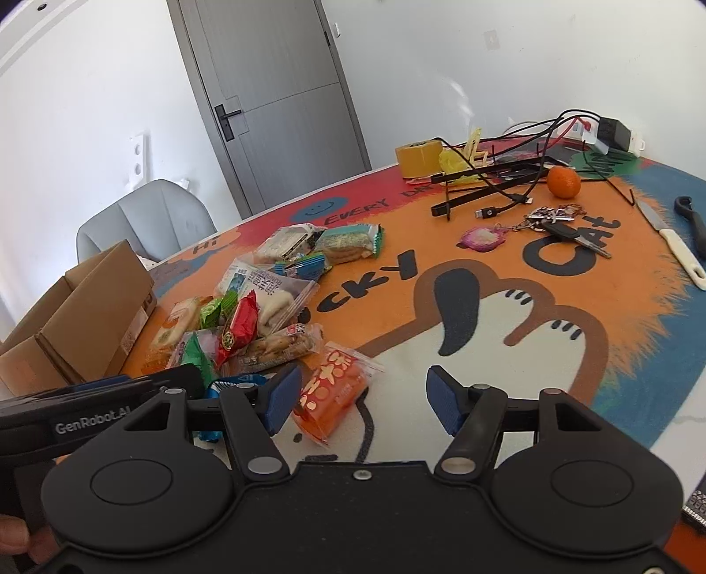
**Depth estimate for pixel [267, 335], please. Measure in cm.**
23.5

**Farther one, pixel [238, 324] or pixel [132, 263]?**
pixel [132, 263]

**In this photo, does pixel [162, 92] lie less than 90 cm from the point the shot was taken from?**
No.

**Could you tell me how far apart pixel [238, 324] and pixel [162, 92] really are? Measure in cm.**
195.4

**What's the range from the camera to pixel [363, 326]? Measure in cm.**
23.7

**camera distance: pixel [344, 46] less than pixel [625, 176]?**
No.

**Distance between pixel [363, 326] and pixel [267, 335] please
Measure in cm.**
7.2

